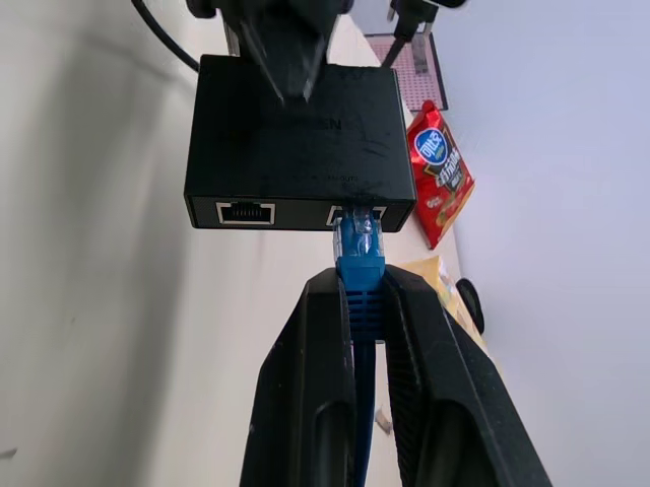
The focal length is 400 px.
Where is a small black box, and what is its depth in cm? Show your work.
Pixel: (300, 142)
Edge pixels: (190, 141), (406, 146)
Span in the image = √((406 − 190)² + (146 − 141)²) = 216 px
Real span ≈ 6.2 cm
Distance from the camera = focal length × real span ÷ span in the image = 400 × 6.2 ÷ 216 = 11.5 cm
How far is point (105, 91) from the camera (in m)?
0.216
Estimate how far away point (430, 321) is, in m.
0.071
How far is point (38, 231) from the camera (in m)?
0.164
